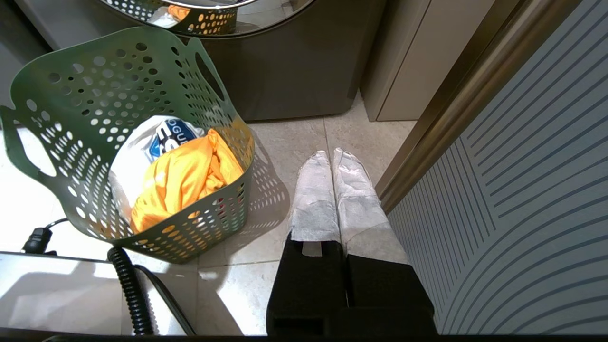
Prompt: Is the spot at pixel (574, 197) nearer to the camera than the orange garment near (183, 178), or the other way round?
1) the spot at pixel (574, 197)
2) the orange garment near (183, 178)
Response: 1

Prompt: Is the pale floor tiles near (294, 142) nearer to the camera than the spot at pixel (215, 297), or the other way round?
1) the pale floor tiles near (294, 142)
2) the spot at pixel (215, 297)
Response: 2

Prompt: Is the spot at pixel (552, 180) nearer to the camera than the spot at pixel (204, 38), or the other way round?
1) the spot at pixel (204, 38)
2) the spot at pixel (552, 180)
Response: 2

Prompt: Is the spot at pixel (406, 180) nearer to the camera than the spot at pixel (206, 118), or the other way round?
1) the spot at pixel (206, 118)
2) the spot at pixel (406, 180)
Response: 2

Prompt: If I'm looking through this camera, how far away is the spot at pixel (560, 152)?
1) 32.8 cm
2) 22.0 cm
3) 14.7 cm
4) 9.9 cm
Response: 2

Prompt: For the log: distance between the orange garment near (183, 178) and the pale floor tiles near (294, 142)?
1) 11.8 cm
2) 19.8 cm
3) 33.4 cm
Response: 3

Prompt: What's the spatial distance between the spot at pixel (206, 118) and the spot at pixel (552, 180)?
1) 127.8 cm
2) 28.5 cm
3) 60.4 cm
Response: 3

